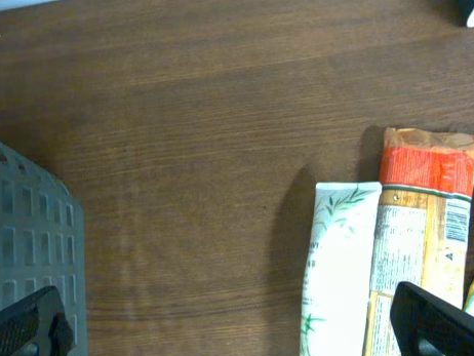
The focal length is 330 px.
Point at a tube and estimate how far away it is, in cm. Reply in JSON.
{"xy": [337, 275], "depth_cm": 29.6}
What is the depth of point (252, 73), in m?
0.40
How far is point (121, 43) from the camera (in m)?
0.43
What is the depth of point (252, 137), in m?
0.38
